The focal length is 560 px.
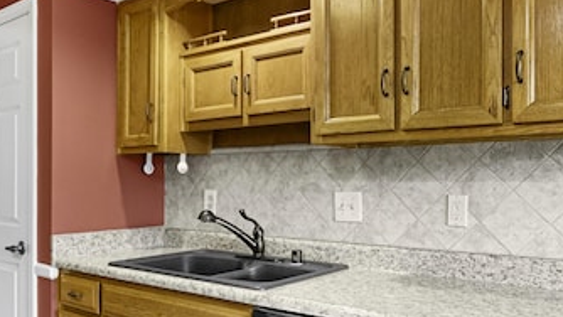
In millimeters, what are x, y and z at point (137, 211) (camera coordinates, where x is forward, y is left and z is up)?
(2848, 736, -273)

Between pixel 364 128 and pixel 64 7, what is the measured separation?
159 centimetres

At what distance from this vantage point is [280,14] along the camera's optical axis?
2456 mm

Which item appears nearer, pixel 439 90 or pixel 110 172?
pixel 439 90

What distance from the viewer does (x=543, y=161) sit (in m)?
1.78

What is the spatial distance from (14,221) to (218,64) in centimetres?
133

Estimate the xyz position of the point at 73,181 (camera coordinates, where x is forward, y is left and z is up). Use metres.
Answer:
(2.58, 0.96, -0.11)

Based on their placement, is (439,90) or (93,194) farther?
(93,194)

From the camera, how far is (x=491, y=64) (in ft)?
5.17

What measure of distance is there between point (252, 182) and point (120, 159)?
699 mm

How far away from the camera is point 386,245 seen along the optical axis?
2.12 m

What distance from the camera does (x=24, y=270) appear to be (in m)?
2.68

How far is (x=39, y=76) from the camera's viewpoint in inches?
103

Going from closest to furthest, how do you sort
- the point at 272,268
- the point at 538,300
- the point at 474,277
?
the point at 538,300
the point at 474,277
the point at 272,268

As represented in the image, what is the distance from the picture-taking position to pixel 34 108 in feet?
8.59

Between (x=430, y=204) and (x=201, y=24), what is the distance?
141 cm

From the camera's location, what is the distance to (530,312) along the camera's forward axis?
1428mm

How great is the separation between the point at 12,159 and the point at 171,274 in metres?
1.26

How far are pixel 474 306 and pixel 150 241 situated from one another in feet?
6.01

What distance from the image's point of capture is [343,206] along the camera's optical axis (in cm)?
226

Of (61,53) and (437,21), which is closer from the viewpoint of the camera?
(437,21)

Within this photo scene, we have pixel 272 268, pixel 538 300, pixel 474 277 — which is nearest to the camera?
pixel 538 300

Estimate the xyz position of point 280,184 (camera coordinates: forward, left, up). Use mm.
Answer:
(2496, 3, -118)
